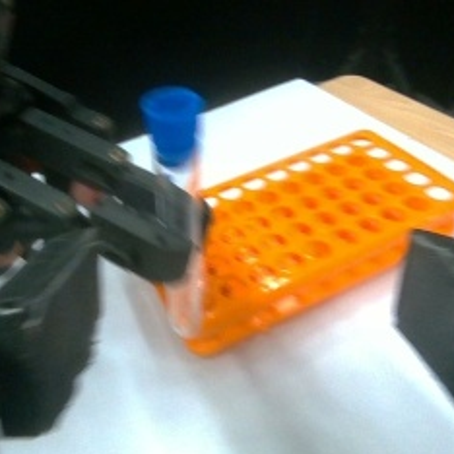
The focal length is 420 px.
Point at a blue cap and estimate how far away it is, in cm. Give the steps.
Pixel: (171, 105)
Endpoints: (146, 126), (196, 126)
Size in pixels = 196 − 146 = 50 px
True size ≈ 1.4 cm
Distance = focal length × true size / size in pixels = 420 × 1.4 / 50 = 11.8 cm
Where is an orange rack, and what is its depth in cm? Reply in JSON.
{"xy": [317, 216], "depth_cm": 32.2}
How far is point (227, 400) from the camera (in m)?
0.274
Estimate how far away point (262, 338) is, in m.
0.303
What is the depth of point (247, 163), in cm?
46.2
